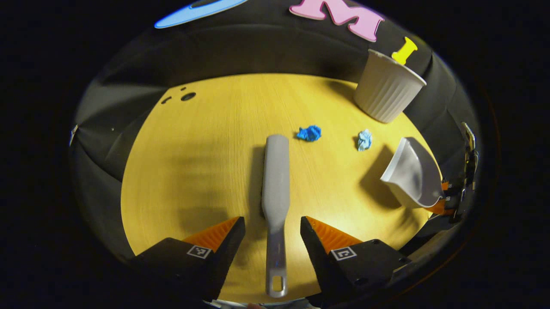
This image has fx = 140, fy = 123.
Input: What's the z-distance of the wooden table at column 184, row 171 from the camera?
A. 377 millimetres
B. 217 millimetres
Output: B.
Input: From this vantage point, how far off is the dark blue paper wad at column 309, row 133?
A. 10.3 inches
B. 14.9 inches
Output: A.
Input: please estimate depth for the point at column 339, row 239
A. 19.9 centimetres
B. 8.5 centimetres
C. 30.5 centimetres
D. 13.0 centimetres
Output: B.
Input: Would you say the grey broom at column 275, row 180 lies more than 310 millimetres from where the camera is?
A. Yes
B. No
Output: B.
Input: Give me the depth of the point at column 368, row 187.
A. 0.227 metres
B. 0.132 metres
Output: A.
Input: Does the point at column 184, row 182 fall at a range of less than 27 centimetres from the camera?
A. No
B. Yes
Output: B.
